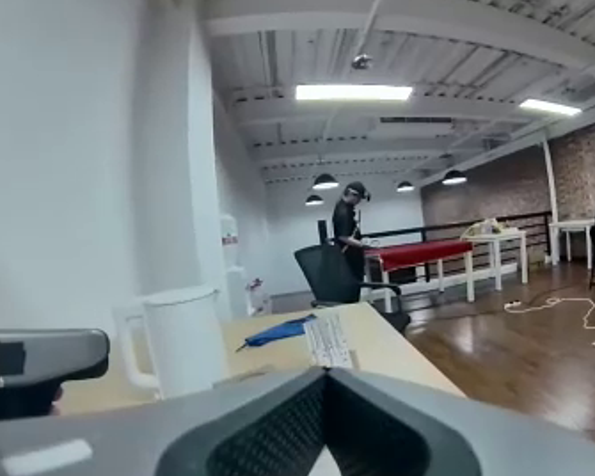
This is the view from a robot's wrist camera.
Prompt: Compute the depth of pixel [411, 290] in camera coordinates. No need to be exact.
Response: 371 cm.

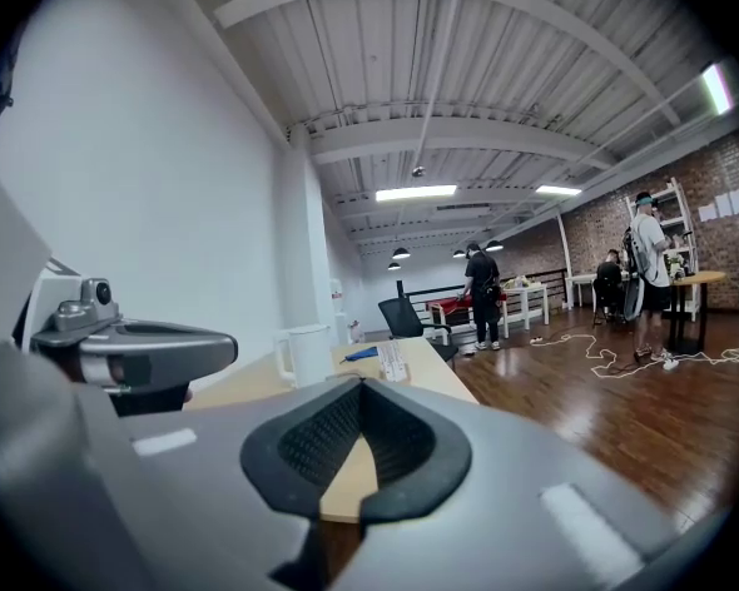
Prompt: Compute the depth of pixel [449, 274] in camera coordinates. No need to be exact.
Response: 487 cm.

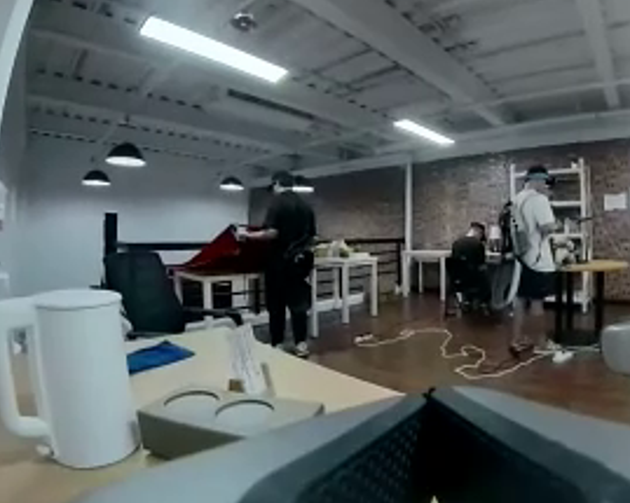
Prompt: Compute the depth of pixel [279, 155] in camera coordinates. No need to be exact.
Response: 569 cm.

